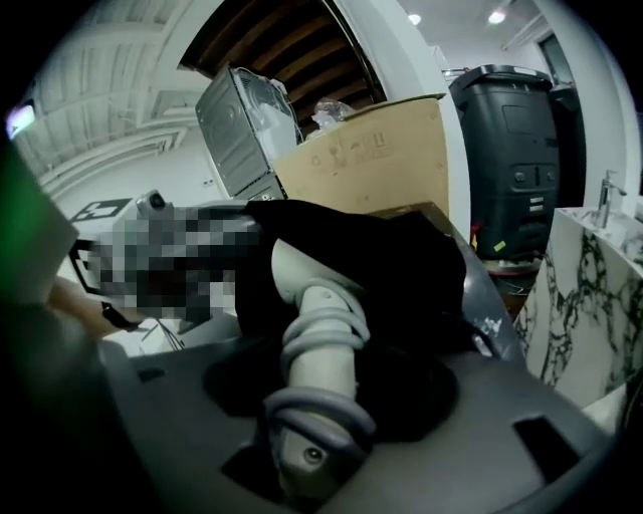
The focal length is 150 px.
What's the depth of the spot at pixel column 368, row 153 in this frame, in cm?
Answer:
33.8 centimeters
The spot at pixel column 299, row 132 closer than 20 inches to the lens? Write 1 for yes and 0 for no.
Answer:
0
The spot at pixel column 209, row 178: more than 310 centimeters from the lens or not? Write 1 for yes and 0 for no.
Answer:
0
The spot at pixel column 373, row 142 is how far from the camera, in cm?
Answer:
31.6 centimeters
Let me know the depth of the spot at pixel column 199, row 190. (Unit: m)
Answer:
1.867 meters
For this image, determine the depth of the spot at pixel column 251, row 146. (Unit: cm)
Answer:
71.5 centimeters
